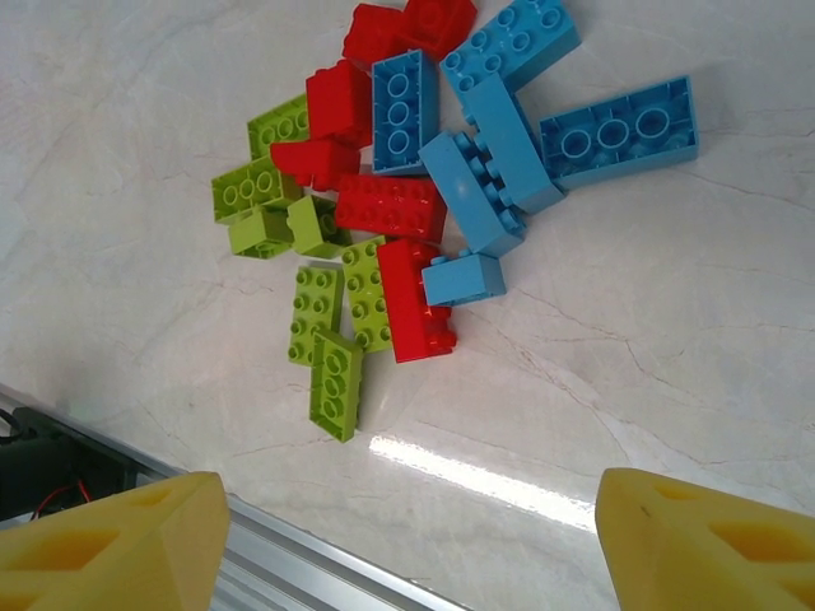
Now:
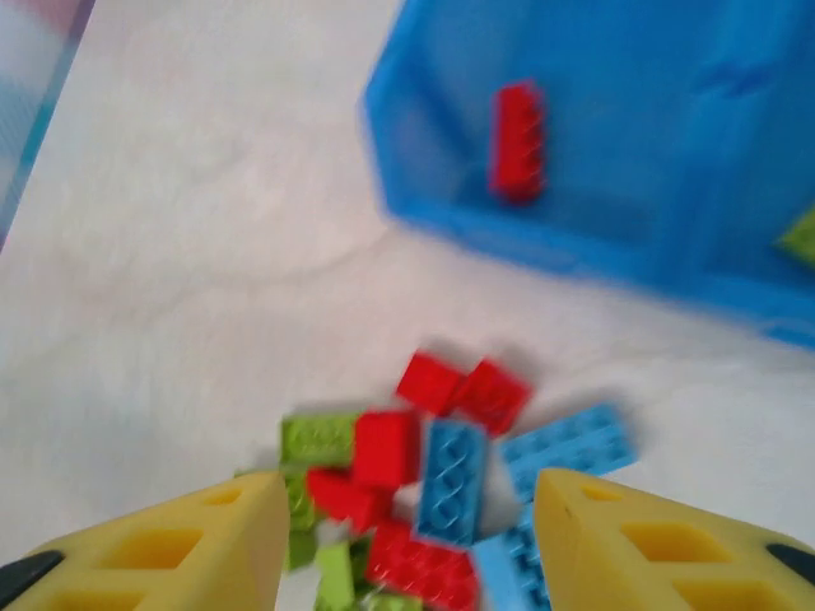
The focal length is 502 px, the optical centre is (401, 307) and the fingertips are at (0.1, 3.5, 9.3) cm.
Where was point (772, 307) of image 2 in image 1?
out of view
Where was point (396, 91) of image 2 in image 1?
out of view
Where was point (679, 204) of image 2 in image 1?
out of view
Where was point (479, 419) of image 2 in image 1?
[421, 44]
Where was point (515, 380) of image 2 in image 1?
out of view
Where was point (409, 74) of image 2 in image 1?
out of view
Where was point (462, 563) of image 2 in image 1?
[418, 183]
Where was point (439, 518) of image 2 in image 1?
[393, 150]
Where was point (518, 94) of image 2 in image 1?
out of view
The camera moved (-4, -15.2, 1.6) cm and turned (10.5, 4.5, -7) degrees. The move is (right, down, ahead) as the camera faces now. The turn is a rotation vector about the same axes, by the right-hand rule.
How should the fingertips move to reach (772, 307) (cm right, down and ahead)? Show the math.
Same point in image 1: out of view, so can't triangulate
Depth ~ 20.1 cm
Right of the camera = (x - centre x) * depth / focal length = (772 - 401) * 20.1 / 502 = 14.9 cm
Down from the camera = (y - centre y) * depth / focal length = (307 - 307) * 20.1 / 502 = 0.0 cm
Offset = (right, down, depth) - fingertips = (14.9, 0.0, 20.1) - (0.1, 3.5, 9.3) = (14.8, -3.5, 10.8) cm
Is that point where the fingertips would close? no
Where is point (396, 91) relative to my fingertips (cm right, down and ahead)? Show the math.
Same point in image 1: out of view, so can't triangulate
Depth ~ 24.7 cm
Right of the camera = (x - centre x) * depth / focal length = (396 - 401) * 24.7 / 502 = -0.2 cm
Down from the camera = (y - centre y) * depth / focal length = (91 - 307) * 24.7 / 502 = -10.6 cm
Offset = (right, down, depth) - fingertips = (-0.2, -10.6, 24.7) - (0.1, 3.5, 9.3) = (-0.3, -14.1, 15.4) cm
Is that point where the fingertips would close? no
